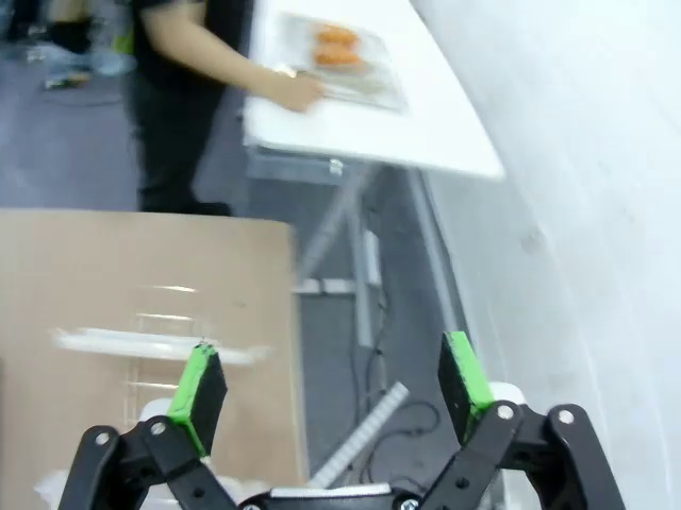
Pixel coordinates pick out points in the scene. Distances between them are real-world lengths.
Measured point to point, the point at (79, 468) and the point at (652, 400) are 48.1 inches apart.
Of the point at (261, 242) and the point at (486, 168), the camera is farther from the point at (486, 168).
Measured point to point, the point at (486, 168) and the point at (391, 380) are 37.2 inches apart.
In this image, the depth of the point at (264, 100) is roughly 28.2 inches.
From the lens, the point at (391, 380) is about 58.0 inches away.
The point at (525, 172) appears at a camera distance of 52.8 inches.
